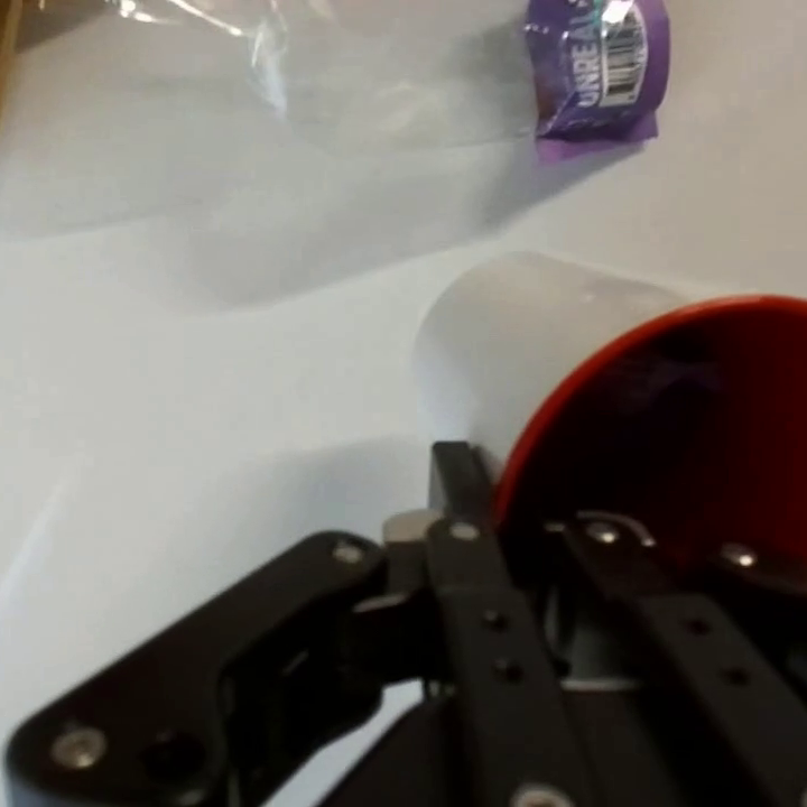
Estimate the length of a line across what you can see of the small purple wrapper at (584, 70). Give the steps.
True size: about 4.2 cm
Edges: (532, 70), (669, 70)
Apparent size = 669 - 532 = 137 px
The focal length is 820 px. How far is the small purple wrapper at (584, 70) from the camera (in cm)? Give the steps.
Distance from the camera = focal length * true size / apparent size = 820 * 4.2 / 137 = 25.1 cm
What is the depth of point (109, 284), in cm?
30.4
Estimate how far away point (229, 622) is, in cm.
10.3
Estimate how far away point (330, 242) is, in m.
0.298
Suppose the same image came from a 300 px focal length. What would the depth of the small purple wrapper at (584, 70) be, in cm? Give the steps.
Distance from the camera = focal length * true size / apparent size = 300 * 4.2 / 137 = 9.2 cm
